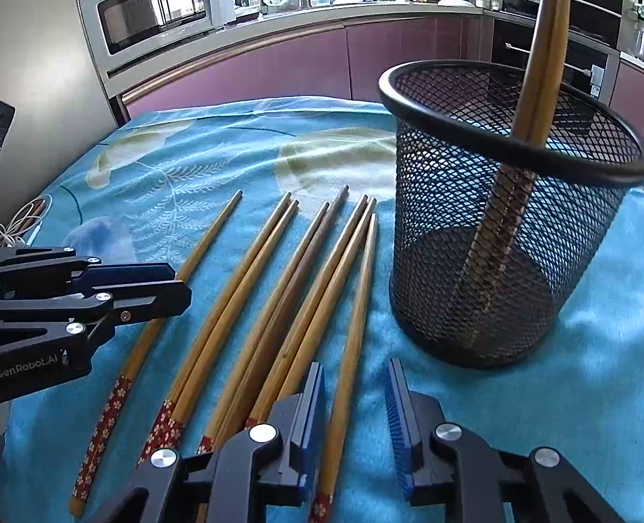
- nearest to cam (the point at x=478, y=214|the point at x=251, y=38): point at x=478, y=214
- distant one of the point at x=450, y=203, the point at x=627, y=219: point at x=627, y=219
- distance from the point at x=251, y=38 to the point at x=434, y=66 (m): 0.785
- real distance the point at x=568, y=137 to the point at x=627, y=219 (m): 0.146
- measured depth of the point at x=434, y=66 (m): 0.104
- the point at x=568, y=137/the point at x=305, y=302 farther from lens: point at x=305, y=302
